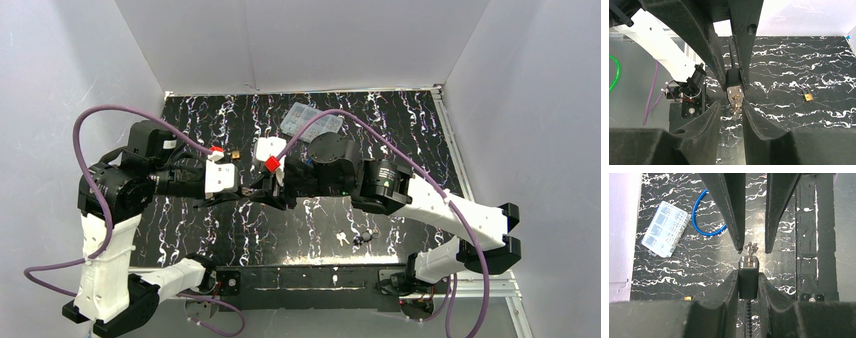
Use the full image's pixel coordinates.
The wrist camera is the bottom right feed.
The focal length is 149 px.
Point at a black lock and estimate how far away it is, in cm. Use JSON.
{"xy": [748, 281], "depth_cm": 12.8}
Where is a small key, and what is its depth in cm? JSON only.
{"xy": [750, 249], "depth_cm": 13.0}
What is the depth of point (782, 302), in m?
0.075
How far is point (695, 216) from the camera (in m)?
0.606
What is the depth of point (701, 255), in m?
0.581
